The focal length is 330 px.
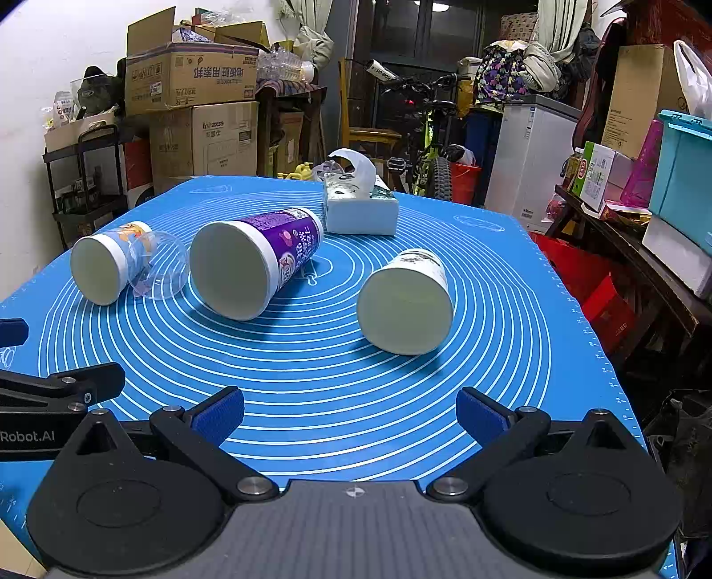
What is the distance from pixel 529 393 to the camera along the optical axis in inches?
8.57

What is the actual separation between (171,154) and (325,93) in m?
1.187

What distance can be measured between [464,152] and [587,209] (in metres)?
1.413

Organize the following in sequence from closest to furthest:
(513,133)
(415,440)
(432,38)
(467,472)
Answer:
(467,472), (415,440), (513,133), (432,38)

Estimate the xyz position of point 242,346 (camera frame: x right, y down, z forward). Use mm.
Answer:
(-84, 24, 234)

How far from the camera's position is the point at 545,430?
78 millimetres

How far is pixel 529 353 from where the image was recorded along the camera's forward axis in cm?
25.4

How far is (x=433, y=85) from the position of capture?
1.248 metres

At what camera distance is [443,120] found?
96.0cm

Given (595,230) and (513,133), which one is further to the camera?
(513,133)

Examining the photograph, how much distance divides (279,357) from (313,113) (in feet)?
6.212

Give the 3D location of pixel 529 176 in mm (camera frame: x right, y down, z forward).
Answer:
(770, -614, 1243)

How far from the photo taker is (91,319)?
0.234 m

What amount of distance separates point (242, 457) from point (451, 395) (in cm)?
13.8

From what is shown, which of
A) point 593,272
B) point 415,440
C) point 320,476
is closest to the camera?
point 320,476

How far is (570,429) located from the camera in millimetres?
79

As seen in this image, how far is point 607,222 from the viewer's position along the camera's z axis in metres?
0.709

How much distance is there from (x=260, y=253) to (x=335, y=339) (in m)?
0.084

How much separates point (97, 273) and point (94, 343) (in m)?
0.068

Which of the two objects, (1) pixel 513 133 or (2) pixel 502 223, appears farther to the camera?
(1) pixel 513 133

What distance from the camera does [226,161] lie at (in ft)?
3.524

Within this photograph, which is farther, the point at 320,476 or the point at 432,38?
the point at 432,38

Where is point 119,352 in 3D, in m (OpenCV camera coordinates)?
(-0.184, 0.030, 0.210)
